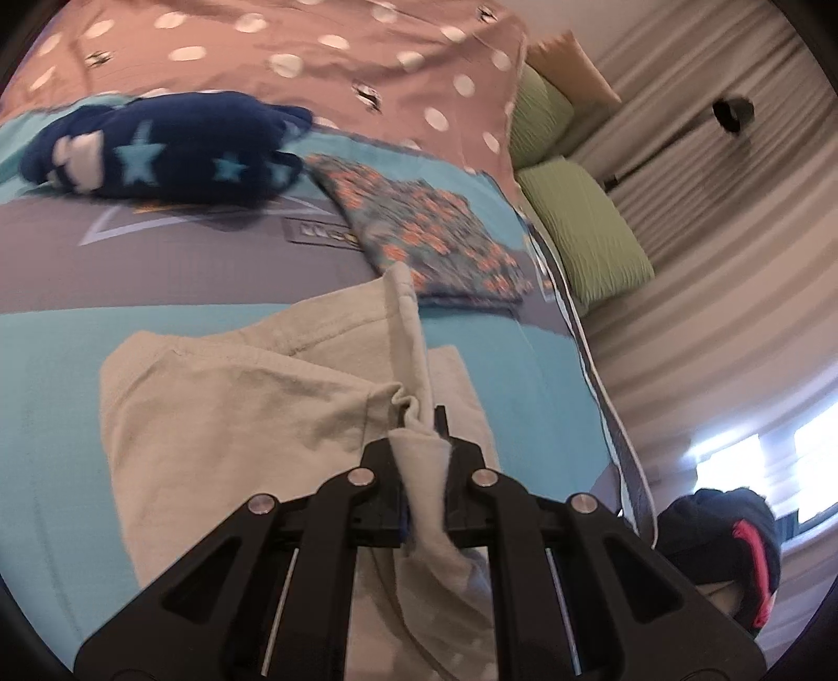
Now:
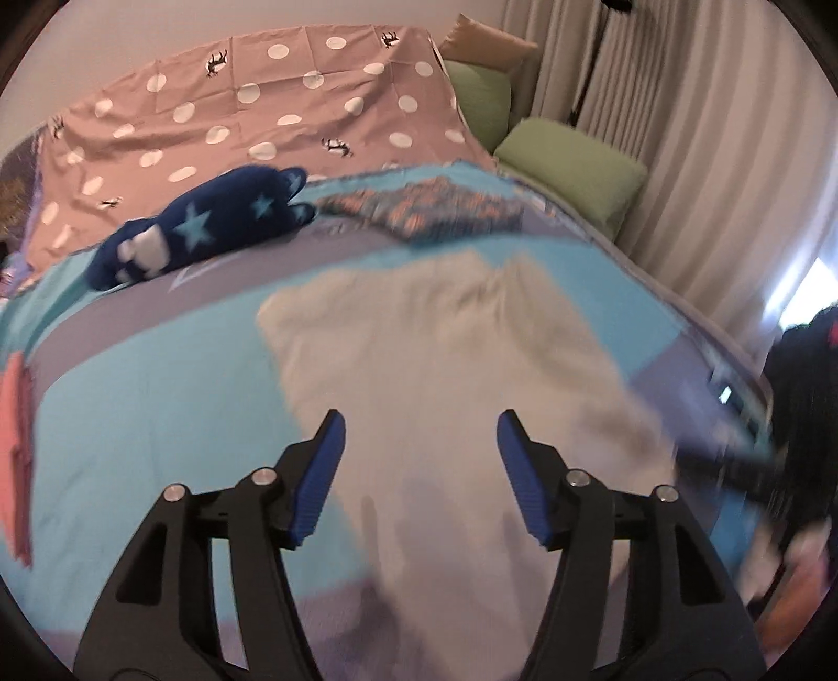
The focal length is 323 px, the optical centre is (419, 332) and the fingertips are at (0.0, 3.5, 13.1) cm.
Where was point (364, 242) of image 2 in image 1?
[334, 273]
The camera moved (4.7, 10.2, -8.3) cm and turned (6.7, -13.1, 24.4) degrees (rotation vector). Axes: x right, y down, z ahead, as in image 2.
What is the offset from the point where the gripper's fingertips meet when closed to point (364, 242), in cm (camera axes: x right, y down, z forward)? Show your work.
Match in image 1: (334, 273)
Lens distortion: small
With the camera's turn undone = (334, 273) rotated by (-6.7, 13.1, -24.4) degrees = (400, 335)
Parallax in y = 335 - 242 = 93 px
Pixels from centre = 335 - 332 = 3 px
Depth = (focal length * move down - pixels from centre * move ahead) / parallax = (323 * 10.2 - 3 * (-8.3)) / 93 = (3294.6 - (-24.9)) / 93 = 3319.5 / 93 = 35.7 cm
Right of the camera: about -6.3 cm
Down from the camera: about -10.3 cm
From the fingertips = (right, down, depth) - fingertips = (-6.3, -10.3, 35.7) - (0.0, 3.5, 13.1) = (-6.3, -13.8, 22.6) cm
If I closed now, would that point be between the fingertips? no
